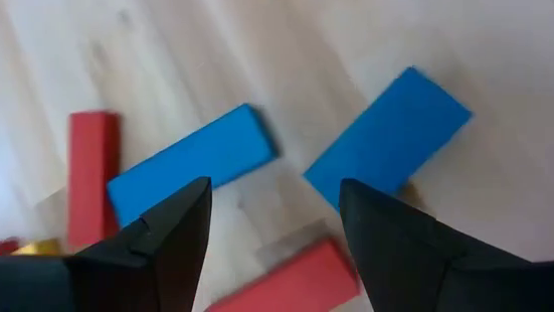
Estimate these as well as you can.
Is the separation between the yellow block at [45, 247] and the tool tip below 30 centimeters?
yes
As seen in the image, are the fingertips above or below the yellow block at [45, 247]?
above
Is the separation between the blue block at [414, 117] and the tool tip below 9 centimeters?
yes
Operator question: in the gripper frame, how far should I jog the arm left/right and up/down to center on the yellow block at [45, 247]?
13.2 centimeters to the left; 7.6 centimeters down
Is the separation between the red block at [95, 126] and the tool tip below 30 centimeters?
yes
